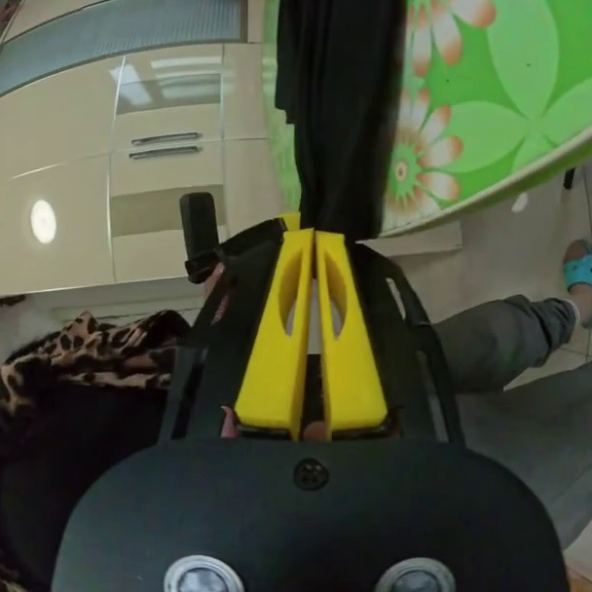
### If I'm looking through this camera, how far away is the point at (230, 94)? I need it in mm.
Relative to the camera, the point at (230, 94) sits at a depth of 952 mm.

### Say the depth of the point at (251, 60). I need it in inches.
In camera coordinates, the point at (251, 60) has a depth of 37 in.

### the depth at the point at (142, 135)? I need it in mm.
The z-distance from the camera to the point at (142, 135) is 902 mm.

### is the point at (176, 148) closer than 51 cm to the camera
No.

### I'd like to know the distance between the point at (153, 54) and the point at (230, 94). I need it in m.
The Euclidean distance from the point at (153, 54) to the point at (230, 94) measures 0.44 m.

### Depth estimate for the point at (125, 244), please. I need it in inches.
The camera is separated from the point at (125, 244) by 39 in.

